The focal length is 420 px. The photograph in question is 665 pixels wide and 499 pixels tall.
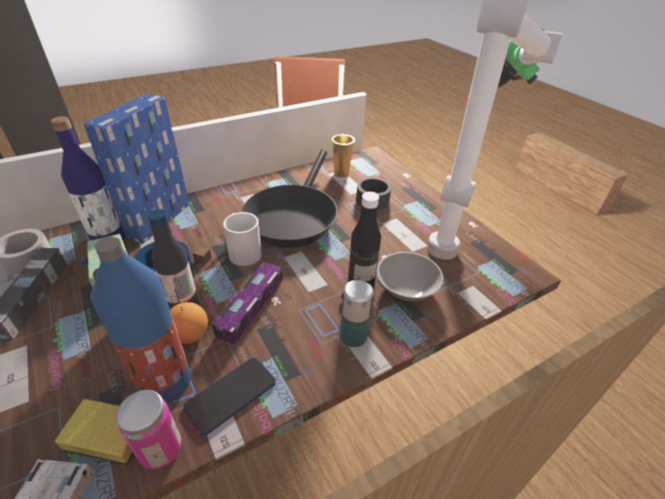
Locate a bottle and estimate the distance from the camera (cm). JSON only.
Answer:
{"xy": [86, 185], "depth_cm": 87.5}

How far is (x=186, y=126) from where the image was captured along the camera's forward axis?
3.841 ft

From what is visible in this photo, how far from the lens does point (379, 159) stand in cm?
135.9

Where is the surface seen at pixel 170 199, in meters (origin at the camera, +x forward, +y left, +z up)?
(1.048, 0.408, 0.127)

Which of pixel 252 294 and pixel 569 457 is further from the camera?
pixel 569 457

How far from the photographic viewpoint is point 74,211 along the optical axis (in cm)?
114.1

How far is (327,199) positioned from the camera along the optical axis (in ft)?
3.62

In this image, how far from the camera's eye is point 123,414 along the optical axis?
0.55 metres

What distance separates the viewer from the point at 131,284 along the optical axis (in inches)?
21.28

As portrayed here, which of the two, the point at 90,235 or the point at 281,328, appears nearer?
the point at 281,328

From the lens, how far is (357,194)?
3.740 ft

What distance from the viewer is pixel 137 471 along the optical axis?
0.61 m

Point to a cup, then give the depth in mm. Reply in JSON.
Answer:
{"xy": [342, 154], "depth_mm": 1206}

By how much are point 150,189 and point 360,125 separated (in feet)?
2.57

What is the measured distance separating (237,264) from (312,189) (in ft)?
1.03

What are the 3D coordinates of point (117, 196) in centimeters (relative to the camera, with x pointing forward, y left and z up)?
(92.3, 47.8, 11.7)

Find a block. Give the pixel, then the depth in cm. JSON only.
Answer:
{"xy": [202, 255], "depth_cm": 93.2}

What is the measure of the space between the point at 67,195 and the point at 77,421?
2.303 feet

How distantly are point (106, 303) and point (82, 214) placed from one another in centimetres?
48.4

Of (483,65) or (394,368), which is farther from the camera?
(394,368)
